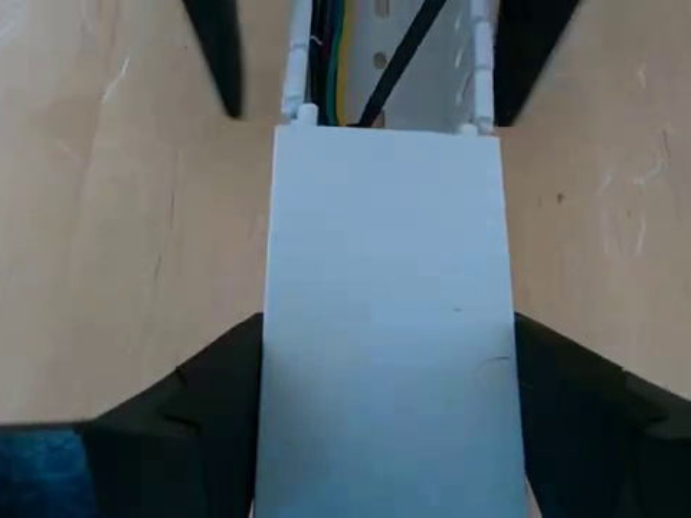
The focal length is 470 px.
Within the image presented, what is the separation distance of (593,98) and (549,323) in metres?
0.081

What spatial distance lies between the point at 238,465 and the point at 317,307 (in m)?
0.031

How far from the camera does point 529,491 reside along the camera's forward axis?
0.083 m

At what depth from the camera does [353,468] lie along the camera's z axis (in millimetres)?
79

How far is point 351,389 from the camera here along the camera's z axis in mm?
83

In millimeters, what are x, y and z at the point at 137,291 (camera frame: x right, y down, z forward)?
(-59, 9, 132)

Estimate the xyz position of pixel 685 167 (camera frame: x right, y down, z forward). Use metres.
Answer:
(0.112, -0.030, 0.152)

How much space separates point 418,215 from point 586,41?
4.76 inches

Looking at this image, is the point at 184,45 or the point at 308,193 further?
the point at 184,45

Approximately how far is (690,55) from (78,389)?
0.741 feet

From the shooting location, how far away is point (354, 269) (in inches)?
3.56

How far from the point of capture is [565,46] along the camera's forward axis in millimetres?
164

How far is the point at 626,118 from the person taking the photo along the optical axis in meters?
0.157

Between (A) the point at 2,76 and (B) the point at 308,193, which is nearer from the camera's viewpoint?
(B) the point at 308,193

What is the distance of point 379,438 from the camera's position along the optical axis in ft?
0.265

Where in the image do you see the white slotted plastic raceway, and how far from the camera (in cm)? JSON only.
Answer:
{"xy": [390, 289], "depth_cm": 9.0}

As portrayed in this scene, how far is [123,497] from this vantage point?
0.152 feet

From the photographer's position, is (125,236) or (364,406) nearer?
(364,406)
